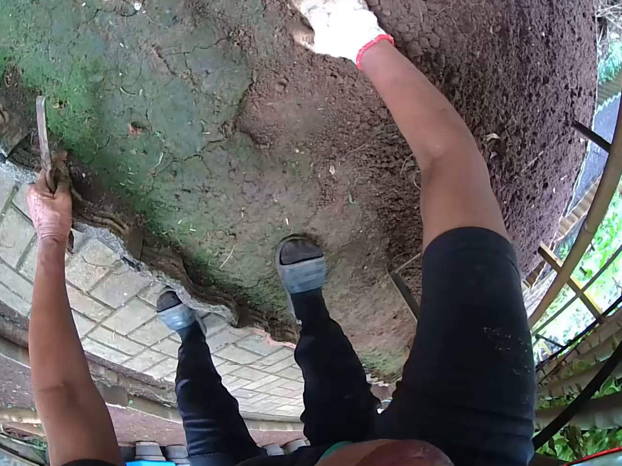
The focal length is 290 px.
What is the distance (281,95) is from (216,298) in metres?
0.434

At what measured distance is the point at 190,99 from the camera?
36.3cm

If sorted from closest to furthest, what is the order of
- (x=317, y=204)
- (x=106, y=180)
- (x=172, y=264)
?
(x=106, y=180)
(x=172, y=264)
(x=317, y=204)

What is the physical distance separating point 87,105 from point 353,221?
0.592m

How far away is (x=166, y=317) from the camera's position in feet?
2.349

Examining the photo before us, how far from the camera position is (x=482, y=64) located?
0.457 m

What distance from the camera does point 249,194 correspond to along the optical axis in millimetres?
502

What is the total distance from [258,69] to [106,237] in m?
0.365

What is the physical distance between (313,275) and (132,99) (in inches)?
19.81

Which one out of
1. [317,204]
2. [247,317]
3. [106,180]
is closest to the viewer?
[106,180]

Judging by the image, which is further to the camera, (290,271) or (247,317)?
(247,317)

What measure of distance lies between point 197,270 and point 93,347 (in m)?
0.651

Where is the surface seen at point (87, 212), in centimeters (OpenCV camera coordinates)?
(-36.1, -2.9, 36.5)

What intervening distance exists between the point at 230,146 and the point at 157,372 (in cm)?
104.3

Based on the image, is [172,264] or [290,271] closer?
[172,264]

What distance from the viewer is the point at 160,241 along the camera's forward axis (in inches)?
20.21

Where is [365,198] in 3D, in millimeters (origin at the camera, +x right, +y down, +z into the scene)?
(126, -79, 660)

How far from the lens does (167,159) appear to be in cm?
41.7

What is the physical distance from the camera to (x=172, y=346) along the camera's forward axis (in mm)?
882

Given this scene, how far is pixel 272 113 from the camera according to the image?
47.3 cm

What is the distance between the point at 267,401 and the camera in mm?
1588

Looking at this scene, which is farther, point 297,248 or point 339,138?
point 297,248

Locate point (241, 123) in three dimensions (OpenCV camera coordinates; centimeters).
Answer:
(-11.6, -18.6, 45.4)
